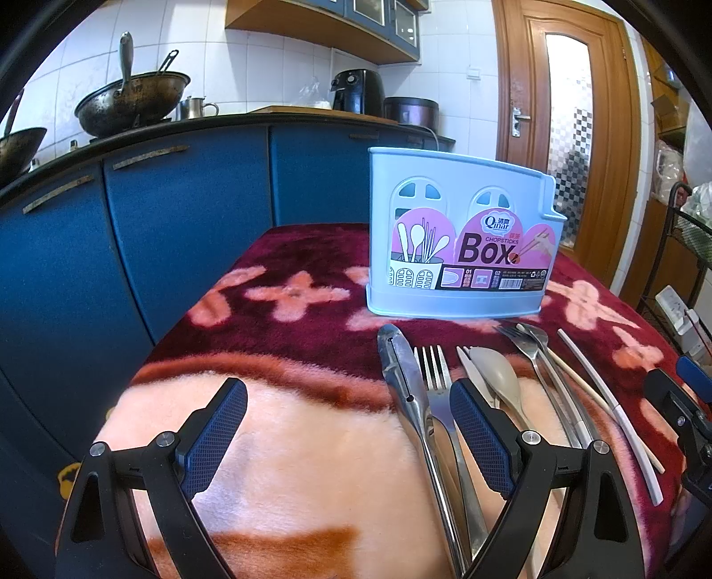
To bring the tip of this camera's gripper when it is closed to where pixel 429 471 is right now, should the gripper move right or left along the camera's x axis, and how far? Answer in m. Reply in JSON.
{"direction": "right", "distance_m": 0.037}

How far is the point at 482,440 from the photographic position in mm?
78

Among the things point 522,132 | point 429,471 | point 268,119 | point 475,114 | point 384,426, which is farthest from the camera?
point 475,114

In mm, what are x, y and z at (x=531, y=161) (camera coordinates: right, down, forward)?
(980, -778, 1103)

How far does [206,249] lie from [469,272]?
20.47 inches

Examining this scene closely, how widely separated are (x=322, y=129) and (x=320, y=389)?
0.719 meters

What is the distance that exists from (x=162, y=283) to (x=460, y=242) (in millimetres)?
538

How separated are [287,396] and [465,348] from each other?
12.7cm

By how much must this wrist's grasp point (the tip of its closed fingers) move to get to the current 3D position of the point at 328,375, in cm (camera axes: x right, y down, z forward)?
(-1.4, 0.9, 3.9)

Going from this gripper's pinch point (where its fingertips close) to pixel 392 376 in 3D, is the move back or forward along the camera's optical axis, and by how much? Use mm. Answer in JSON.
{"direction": "forward", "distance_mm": 30}

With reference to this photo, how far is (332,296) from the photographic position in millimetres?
268

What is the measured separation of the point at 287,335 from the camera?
206mm

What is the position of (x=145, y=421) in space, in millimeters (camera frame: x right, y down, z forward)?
(-126, 71, 123)

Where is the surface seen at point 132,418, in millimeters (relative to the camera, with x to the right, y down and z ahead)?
(-138, 72, 122)

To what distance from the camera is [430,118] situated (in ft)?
3.806

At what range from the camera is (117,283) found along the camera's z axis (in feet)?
1.242

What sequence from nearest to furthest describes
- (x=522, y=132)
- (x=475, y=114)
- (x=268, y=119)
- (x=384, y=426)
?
(x=384, y=426) → (x=268, y=119) → (x=522, y=132) → (x=475, y=114)

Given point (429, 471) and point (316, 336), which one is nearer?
point (429, 471)

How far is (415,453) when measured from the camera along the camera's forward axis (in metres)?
0.122

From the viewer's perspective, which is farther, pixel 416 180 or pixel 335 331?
pixel 335 331

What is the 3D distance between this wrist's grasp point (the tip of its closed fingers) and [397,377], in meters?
0.039

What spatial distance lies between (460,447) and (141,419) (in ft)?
0.614

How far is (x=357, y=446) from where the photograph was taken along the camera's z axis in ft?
0.414

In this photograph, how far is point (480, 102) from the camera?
1103mm

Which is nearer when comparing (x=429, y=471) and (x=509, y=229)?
(x=429, y=471)

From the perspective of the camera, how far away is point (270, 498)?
0.099 meters

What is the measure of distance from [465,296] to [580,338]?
12.9 cm
